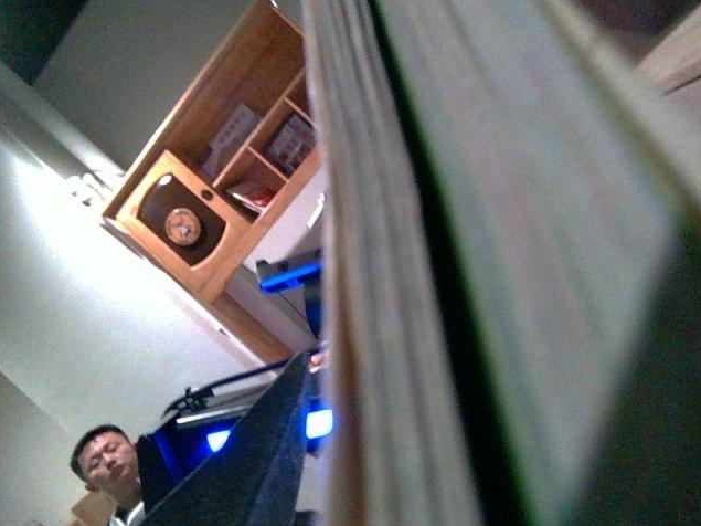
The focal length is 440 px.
Input: Find the real distance, not the image one, between the spot at (267,512) and the spot at (210,490).
Output: Roughly 1.5 cm.
Input: Which of these is closer to the viewer: the spot at (210,490) or the spot at (165,424)?
Output: The spot at (210,490).
Input: How far from the camera would you say the spot at (261,422) is?
Output: Roughly 7.6 cm.
Input: Along the viewing direction, how far away is the spot at (267,512)?
Output: Roughly 7.1 cm.
Input: Distance of the spot at (280,483) relative to the spot at (261,422)?
Output: Roughly 1.2 cm.
Input: Tell me the distance from the camera to the spot at (280,483).
Output: Roughly 7.7 cm.
